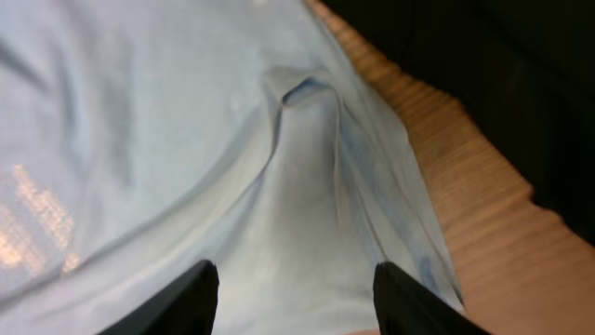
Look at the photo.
Prompt: depth of the surface at <351, 184>
A. 11 centimetres
B. 29 centimetres
C. 18 centimetres
Response: C

Prompt: Work out whether the surface at <578, 86> or the surface at <138, 283> is the more distant one.
A. the surface at <138, 283>
B. the surface at <578, 86>
Response: A

Prompt: Can you tell how much farther the camera is from the surface at <249, 261> than from the surface at <152, 18>?
A. 1 centimetre
B. 10 centimetres
C. 4 centimetres
D. 2 centimetres
Response: C

